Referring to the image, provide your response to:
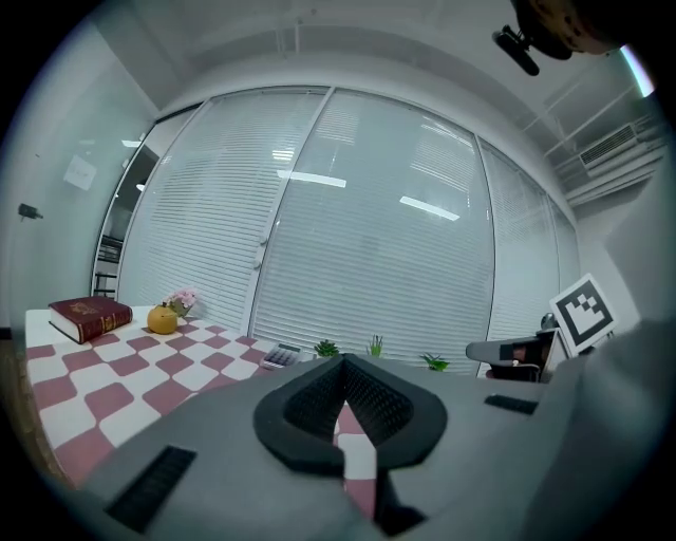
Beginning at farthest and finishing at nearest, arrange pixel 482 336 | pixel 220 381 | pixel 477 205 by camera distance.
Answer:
pixel 477 205, pixel 482 336, pixel 220 381

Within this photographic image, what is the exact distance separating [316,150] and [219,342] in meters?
0.888

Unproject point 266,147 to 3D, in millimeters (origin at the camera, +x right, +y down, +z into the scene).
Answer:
(-380, -639, 646)

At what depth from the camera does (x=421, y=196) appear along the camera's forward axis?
0.663 metres

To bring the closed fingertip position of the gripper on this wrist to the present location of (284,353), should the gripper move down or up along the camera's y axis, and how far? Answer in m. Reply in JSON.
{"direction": "down", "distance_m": 0.189}

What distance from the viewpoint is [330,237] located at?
61.5 cm

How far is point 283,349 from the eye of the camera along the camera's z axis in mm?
458

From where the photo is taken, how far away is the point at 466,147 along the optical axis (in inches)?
28.91

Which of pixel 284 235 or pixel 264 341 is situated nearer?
pixel 264 341

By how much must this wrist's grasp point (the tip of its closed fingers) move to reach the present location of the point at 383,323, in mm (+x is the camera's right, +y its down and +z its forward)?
(157, 146, 482)

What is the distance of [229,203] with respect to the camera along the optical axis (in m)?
0.599

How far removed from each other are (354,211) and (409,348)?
0.604m

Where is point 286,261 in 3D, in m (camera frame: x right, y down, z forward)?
(-0.209, -0.042, 0.593)

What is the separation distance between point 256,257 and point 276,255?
7.7 cm

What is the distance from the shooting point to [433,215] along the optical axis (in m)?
0.656

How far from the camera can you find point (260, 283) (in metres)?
0.569

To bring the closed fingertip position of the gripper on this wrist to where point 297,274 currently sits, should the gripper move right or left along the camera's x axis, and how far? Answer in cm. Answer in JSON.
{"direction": "left", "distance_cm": 17.4}

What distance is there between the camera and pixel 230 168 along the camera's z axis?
0.622m

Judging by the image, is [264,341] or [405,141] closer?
[264,341]

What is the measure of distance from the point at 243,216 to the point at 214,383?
23.97 inches

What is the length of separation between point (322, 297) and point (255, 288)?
0.843 feet

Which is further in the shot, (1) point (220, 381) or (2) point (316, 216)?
(2) point (316, 216)

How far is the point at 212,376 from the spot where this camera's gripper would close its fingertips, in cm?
36.4

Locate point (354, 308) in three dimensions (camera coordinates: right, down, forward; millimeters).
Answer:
(49, 134, 592)

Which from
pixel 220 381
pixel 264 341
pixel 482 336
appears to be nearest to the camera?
pixel 220 381

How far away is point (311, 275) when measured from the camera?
59.4 centimetres

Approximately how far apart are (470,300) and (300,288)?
29.93 inches
